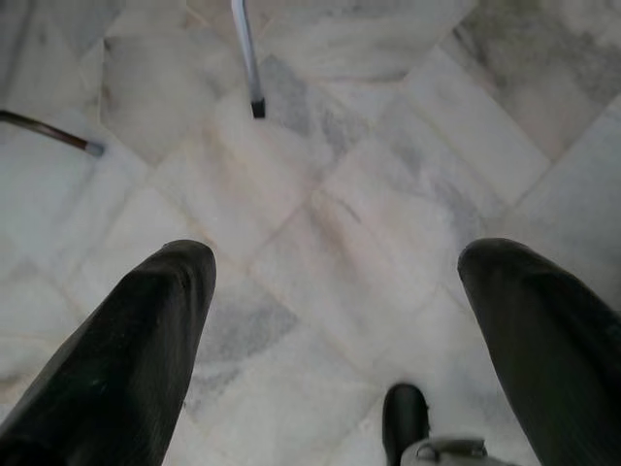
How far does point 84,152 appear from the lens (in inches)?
31.23

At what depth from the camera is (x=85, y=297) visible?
713 mm

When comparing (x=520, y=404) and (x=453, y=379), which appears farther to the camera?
(x=453, y=379)

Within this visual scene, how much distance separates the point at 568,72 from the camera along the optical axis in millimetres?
716

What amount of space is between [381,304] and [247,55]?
1.572 feet

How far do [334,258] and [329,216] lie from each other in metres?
0.07

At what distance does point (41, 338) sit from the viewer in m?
0.71

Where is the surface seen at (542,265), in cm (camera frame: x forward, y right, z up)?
(8.0, 4.7, -0.6)

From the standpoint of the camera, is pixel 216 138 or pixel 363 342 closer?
pixel 363 342

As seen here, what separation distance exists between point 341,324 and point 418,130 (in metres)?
0.37

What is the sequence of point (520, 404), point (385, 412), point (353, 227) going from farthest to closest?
1. point (353, 227)
2. point (385, 412)
3. point (520, 404)

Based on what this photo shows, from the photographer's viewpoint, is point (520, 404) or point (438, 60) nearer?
point (520, 404)

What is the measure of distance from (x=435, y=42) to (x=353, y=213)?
0.38m

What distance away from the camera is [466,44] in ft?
2.44

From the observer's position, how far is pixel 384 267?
2.195 ft

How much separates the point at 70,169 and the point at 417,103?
69.1 centimetres

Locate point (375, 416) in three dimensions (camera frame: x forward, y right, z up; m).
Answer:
(0.625, 0.100, -0.288)

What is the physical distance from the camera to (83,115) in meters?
0.82

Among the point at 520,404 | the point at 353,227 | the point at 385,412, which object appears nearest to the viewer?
the point at 520,404

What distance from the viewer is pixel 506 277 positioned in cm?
8.2

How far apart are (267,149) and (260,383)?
411 millimetres

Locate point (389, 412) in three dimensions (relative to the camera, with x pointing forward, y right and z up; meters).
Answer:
(0.603, 0.119, -0.272)

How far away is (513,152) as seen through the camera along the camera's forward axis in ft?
2.26
